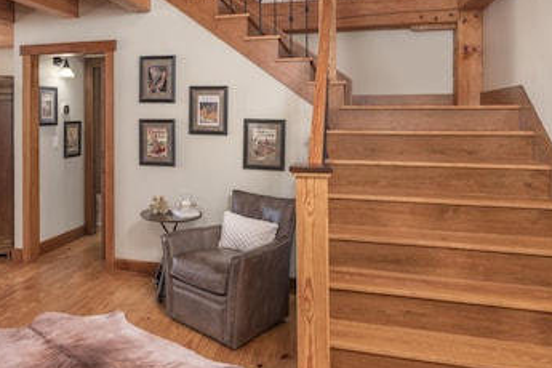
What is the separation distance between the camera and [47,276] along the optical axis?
13.6 feet

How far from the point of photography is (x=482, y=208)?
2.97 m

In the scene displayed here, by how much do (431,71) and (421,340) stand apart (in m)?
2.98

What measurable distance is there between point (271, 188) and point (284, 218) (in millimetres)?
510

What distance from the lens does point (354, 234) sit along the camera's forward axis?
2.86 metres

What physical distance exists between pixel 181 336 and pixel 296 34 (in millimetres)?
3028

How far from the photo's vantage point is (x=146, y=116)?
164 inches

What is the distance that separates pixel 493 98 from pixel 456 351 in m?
2.46

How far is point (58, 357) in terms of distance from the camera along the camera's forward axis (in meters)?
2.79

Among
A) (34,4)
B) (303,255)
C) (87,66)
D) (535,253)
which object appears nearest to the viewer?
(303,255)

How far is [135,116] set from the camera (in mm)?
4178

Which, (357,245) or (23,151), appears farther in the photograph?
(23,151)

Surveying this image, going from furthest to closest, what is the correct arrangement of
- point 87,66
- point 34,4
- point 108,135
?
1. point 87,66
2. point 108,135
3. point 34,4

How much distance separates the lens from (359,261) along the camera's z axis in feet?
9.33

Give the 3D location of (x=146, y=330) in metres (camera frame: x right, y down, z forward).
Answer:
(-0.88, 0.97, 3.26)

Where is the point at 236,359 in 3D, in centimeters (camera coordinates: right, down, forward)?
(-26, 103, 301)

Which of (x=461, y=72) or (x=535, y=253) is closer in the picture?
(x=535, y=253)

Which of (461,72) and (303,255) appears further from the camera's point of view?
(461,72)

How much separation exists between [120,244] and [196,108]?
1440 mm

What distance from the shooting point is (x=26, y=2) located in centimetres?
336

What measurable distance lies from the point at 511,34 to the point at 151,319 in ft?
10.8

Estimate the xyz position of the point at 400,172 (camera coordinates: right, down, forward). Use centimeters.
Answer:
(76, -9, 326)

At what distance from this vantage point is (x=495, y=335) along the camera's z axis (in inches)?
99.3
